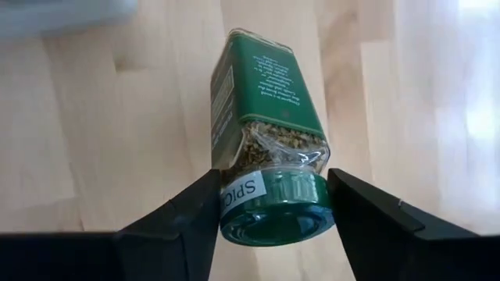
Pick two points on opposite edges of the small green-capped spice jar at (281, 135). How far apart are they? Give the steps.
Real size ≈ 5.1 cm
Edges: (212, 139), (323, 133)
Size in the image = √((323 − 212)² + (139 − 133)²) = 111 px
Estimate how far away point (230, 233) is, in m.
0.093
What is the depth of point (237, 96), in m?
0.109
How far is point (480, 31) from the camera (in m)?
0.305
